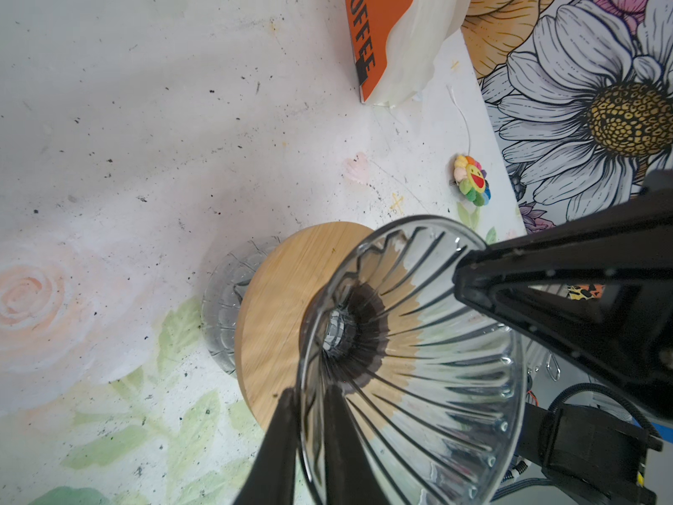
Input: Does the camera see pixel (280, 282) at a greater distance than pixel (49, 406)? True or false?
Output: False.
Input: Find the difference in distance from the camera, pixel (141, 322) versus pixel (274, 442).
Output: 12.3 cm.
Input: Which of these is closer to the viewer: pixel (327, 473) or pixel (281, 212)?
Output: Pixel (327, 473).
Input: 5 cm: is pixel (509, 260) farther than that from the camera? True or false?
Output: True.
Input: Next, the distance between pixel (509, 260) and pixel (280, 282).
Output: 9.9 cm.
